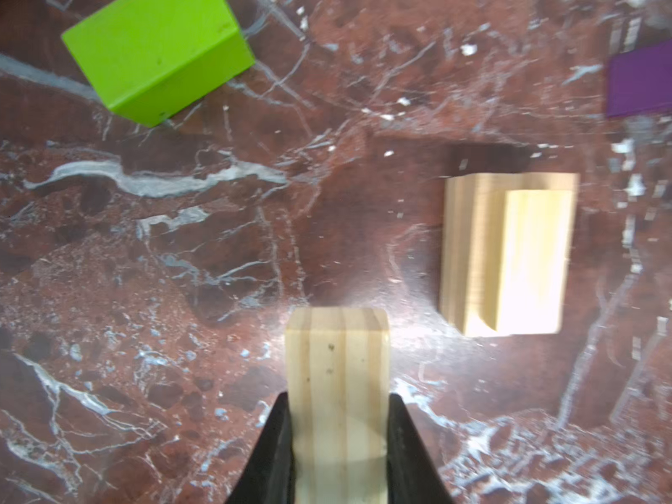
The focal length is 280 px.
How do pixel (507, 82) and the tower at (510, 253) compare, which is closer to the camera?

tower at (510, 253)

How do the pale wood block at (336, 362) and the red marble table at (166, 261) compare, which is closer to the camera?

pale wood block

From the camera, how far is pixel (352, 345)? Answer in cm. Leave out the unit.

7.8

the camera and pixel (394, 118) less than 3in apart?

nope

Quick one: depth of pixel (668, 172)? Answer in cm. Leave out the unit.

16.1

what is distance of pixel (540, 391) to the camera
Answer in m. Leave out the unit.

0.180

